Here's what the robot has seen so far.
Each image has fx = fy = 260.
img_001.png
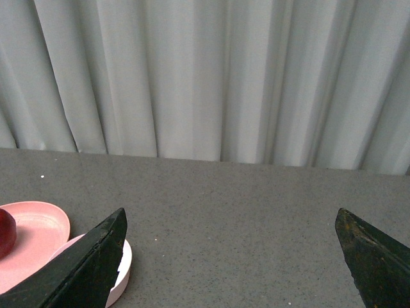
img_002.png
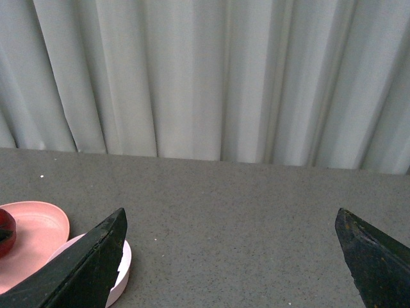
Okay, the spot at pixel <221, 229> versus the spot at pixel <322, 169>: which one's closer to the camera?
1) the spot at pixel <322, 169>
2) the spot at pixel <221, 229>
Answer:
2) the spot at pixel <221, 229>
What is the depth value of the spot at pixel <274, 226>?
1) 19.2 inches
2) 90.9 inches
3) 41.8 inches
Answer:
1) 19.2 inches
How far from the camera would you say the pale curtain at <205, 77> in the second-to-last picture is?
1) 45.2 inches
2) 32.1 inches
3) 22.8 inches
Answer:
3) 22.8 inches
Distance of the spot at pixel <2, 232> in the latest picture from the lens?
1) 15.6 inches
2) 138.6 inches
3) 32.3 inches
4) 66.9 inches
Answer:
1) 15.6 inches
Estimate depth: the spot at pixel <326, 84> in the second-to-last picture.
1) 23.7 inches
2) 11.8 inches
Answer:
1) 23.7 inches
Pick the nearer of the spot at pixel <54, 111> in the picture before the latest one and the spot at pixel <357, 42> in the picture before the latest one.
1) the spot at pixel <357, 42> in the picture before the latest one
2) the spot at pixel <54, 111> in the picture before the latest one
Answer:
1) the spot at pixel <357, 42> in the picture before the latest one
